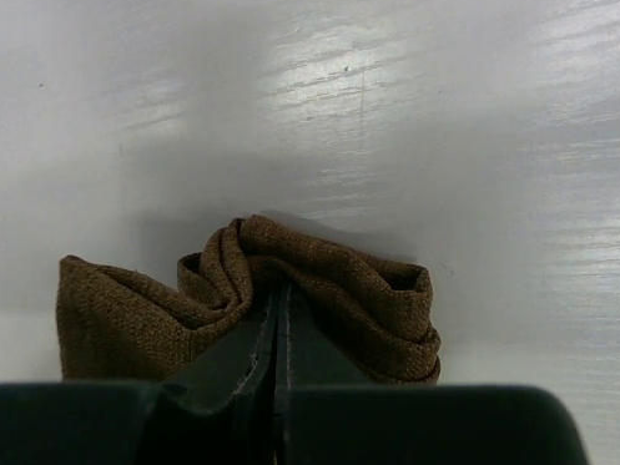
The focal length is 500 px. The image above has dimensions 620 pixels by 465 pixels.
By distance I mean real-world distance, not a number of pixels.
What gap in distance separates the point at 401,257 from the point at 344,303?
23 millimetres

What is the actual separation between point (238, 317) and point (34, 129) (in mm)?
100

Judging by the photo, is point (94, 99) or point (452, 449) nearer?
point (452, 449)

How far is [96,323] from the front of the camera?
12.1 centimetres

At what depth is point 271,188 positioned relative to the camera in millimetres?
145

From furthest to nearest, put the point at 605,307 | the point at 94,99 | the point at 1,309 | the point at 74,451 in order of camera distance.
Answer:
the point at 1,309, the point at 94,99, the point at 605,307, the point at 74,451

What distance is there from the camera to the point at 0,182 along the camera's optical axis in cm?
17.5

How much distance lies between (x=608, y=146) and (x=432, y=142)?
4.0cm

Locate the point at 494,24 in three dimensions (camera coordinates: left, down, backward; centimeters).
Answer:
(-4.3, -4.9, -11.5)

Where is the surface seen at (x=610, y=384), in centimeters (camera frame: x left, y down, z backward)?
(-8.3, 4.2, -13.6)

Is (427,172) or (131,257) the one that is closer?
(427,172)

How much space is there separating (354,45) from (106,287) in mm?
87

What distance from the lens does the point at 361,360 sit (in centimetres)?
13.5

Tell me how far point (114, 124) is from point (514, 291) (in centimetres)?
12.9

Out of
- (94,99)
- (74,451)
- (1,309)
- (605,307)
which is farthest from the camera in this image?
(1,309)

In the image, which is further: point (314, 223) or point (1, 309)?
point (1, 309)

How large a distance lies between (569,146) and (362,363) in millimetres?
76

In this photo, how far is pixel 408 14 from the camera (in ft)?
0.393

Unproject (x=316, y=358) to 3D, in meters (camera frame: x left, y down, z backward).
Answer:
(-0.001, 0.023, -0.090)

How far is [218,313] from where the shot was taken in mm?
126

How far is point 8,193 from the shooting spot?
0.176 metres

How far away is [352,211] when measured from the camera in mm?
140

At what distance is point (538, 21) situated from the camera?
113mm
